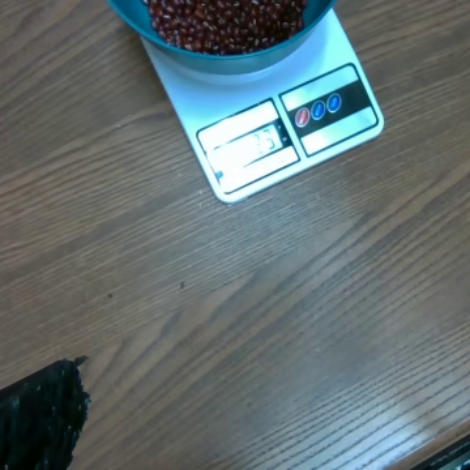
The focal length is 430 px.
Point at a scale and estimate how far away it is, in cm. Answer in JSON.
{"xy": [272, 119], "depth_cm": 34.0}
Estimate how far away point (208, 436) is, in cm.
33.8
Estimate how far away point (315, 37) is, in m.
0.34
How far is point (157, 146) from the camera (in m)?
0.35
